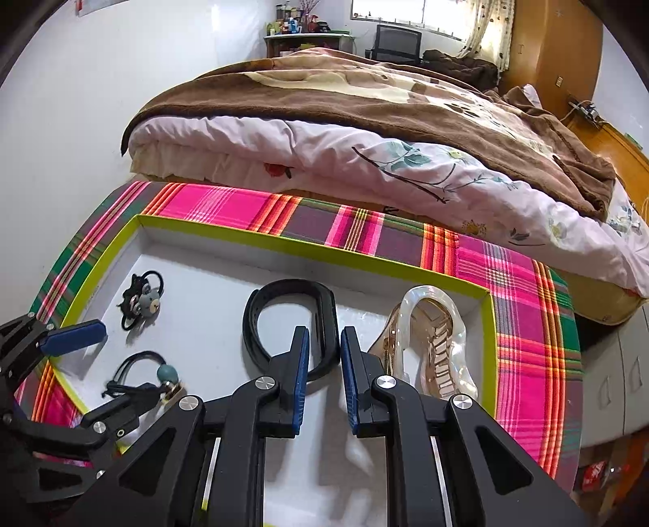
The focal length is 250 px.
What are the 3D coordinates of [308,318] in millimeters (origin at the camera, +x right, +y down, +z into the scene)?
(-9, 29, 155)

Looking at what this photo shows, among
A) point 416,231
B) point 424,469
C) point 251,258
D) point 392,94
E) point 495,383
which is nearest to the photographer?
point 424,469

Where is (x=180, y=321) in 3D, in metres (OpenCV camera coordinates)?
(-0.098, 0.034, 0.150)

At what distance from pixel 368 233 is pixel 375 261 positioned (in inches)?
2.46

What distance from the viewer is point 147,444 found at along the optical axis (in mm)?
44

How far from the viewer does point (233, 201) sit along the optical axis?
224 mm

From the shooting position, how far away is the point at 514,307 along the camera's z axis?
16.2cm

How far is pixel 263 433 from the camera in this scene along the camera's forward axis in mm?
66

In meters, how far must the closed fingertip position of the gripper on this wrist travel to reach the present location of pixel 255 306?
0.047

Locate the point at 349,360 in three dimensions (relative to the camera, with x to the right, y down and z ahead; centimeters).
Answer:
(1.1, 3.5, 9.5)

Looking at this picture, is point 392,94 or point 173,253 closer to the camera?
point 173,253

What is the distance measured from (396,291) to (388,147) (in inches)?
14.13

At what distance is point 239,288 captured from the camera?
167 mm

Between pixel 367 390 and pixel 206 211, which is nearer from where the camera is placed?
pixel 367 390

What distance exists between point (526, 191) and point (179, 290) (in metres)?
0.586

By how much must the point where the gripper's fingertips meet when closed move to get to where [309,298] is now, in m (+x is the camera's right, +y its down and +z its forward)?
(-0.010, -0.020, 0.033)

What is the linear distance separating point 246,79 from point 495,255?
30.75 inches

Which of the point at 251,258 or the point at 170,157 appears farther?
the point at 170,157

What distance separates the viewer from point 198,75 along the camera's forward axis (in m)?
1.141

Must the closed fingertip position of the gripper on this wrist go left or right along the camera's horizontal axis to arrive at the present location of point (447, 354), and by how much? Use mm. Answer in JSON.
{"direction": "right", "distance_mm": 62}

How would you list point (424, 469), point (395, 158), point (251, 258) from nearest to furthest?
point (424, 469)
point (251, 258)
point (395, 158)

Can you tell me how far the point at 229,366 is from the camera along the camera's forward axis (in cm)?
13.5

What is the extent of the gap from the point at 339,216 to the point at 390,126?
0.370m

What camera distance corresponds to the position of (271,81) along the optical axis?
0.594 metres

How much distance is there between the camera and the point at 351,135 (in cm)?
41.8

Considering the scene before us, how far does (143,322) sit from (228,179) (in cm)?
47.4

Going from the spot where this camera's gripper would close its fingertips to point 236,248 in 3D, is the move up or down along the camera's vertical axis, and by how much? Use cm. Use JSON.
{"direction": "up", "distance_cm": 5.3}
